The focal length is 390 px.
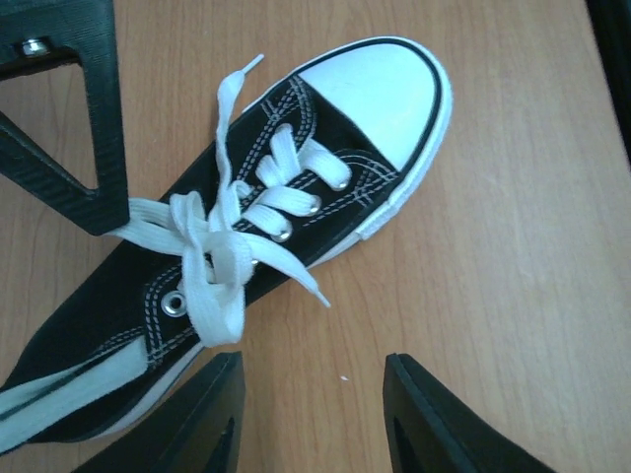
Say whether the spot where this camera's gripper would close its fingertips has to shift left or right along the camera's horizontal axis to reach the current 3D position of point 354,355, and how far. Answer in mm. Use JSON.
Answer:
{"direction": "right", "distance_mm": 20}

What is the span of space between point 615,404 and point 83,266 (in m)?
0.28

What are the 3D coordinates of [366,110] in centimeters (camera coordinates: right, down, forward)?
(2.4, -5.6, 16.8)

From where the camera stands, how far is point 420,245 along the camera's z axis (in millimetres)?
197

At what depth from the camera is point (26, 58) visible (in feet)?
0.35

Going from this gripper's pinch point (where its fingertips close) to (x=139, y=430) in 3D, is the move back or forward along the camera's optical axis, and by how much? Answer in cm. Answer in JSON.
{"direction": "back", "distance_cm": 3.6}

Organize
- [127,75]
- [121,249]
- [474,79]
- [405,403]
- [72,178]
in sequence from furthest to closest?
[127,75] > [474,79] > [121,249] > [72,178] > [405,403]

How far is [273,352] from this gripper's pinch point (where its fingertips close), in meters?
0.10

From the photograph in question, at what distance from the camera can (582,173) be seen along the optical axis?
0.19 metres

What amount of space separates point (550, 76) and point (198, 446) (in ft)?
0.78

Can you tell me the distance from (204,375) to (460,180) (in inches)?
6.60

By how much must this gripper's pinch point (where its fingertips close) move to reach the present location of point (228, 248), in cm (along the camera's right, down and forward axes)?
(-3.1, -3.1, 4.4)

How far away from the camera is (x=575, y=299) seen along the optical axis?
183mm

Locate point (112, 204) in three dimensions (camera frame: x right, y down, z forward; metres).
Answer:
(-0.072, -0.012, 0.139)

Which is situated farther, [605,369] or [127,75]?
[127,75]

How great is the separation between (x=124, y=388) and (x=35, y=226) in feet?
0.40

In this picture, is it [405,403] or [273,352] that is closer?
[405,403]

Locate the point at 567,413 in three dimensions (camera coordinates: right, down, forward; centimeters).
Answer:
(11.7, 8.0, 17.4)

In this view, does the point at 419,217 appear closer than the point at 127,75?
Yes

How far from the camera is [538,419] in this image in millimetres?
175

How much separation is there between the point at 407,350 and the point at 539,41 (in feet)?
0.60

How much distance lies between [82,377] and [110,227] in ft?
0.22

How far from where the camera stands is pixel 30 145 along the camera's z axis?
0.13 meters

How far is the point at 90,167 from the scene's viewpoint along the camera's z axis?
0.23m

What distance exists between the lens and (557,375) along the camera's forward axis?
0.583 ft

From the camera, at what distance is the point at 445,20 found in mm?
220

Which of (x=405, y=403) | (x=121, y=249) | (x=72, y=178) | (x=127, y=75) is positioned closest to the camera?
(x=405, y=403)
